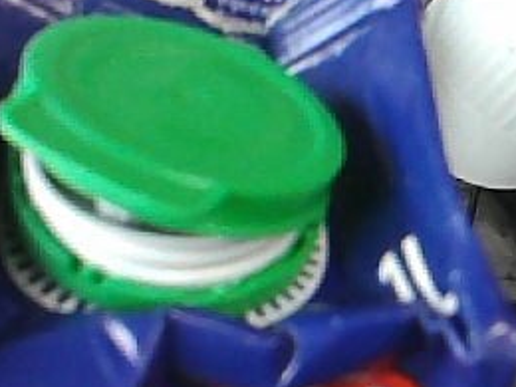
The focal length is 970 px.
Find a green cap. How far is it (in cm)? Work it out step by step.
Location: (167, 122)
Opposite edges: (18, 74), (333, 179)
Apparent span = √((333 - 18)² + (179 - 74)²) = 332 px
True span ≈ 2.7 cm
Depth = focal length · true span / apparent span = 970 · 2.7 / 332 = 7.9 cm
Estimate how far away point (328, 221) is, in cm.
8.8
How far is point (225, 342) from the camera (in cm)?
7.2
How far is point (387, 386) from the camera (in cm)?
8.1
